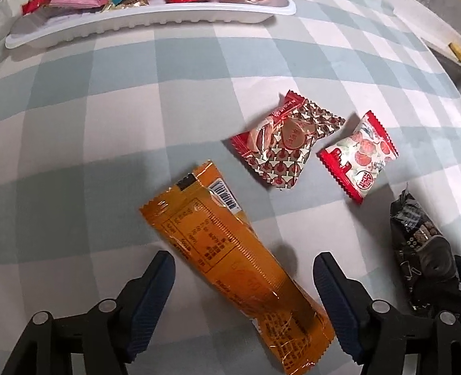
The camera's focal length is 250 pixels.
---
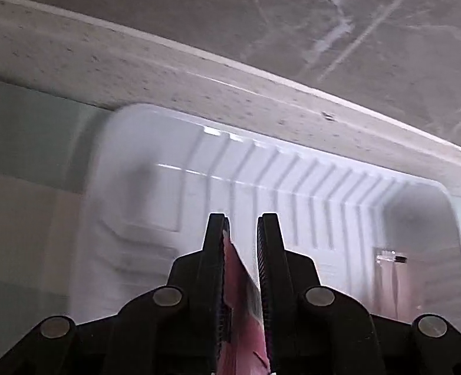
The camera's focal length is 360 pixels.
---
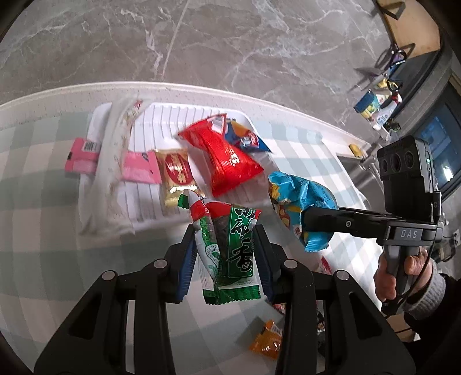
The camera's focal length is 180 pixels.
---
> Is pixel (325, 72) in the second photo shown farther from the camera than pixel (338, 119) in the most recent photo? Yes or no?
no
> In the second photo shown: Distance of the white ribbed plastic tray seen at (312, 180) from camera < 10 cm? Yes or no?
no
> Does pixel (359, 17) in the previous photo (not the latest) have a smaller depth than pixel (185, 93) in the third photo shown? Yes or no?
yes
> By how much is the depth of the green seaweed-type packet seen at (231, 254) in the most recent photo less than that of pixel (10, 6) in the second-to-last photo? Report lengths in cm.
2.6 cm
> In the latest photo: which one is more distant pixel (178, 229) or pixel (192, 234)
pixel (178, 229)
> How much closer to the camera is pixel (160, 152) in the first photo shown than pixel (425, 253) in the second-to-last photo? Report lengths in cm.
12.7 cm
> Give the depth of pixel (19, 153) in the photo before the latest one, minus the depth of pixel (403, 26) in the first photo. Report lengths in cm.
-16.5 cm
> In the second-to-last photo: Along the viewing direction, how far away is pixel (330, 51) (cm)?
~17.1 cm
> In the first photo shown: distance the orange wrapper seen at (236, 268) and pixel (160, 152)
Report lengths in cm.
~8.0 cm
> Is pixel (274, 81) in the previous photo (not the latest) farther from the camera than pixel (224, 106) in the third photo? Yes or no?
no
